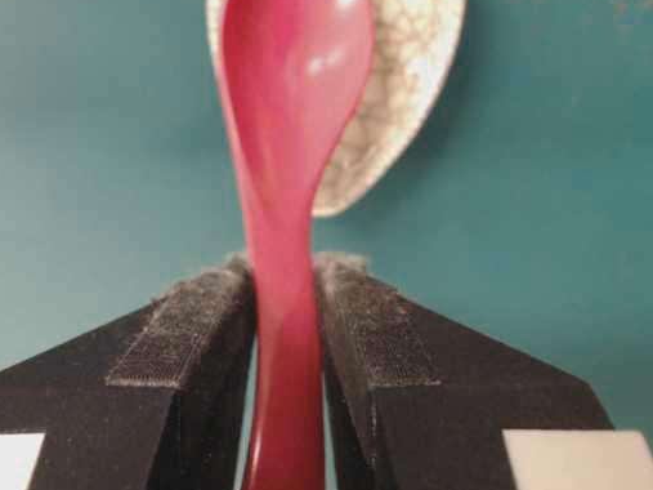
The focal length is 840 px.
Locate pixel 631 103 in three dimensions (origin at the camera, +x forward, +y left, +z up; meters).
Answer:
(0.257, -0.092, 0.043)

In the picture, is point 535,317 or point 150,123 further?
point 535,317

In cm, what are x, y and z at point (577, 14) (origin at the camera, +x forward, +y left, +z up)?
(24.8, -7.4, 6.8)

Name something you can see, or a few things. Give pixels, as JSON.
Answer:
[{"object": "spoon", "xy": [285, 179]}]

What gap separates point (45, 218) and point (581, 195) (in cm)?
15.7

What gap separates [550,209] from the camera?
256 millimetres

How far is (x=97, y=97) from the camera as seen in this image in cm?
22.0

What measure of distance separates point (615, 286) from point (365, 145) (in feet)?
0.323

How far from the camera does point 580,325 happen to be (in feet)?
0.867

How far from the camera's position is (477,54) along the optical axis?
0.797 ft

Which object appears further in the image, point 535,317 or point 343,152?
point 535,317

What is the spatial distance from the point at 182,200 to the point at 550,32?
0.118 meters

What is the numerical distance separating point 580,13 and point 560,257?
0.238 ft

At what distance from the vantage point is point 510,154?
0.250 meters

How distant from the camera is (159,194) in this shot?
0.228 m

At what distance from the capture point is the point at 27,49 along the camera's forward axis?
0.214 m

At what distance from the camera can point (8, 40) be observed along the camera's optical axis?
213mm

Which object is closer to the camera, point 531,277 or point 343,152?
point 343,152
